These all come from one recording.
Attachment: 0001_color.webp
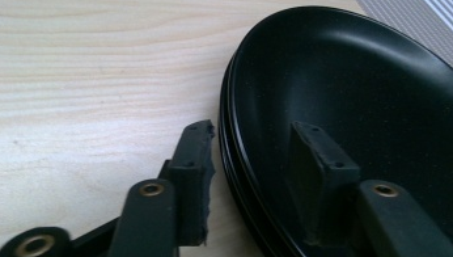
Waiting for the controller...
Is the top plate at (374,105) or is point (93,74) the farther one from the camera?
the top plate at (374,105)

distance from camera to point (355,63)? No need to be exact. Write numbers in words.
twenty-two centimetres

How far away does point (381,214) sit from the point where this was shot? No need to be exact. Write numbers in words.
six centimetres

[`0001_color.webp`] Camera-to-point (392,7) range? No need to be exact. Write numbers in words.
thirty-six centimetres

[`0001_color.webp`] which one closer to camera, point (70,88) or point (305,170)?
point (305,170)

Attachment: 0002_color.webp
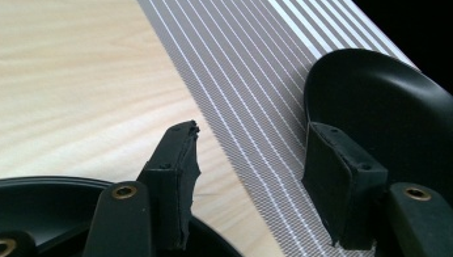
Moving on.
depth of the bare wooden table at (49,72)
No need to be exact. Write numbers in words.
nineteen centimetres

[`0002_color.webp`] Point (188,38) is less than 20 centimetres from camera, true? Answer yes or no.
no

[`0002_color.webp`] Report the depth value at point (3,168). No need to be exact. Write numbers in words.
fifteen centimetres

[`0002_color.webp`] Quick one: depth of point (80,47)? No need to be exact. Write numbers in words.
twenty-one centimetres

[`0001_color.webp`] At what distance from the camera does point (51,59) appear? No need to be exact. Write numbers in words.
seventeen centimetres

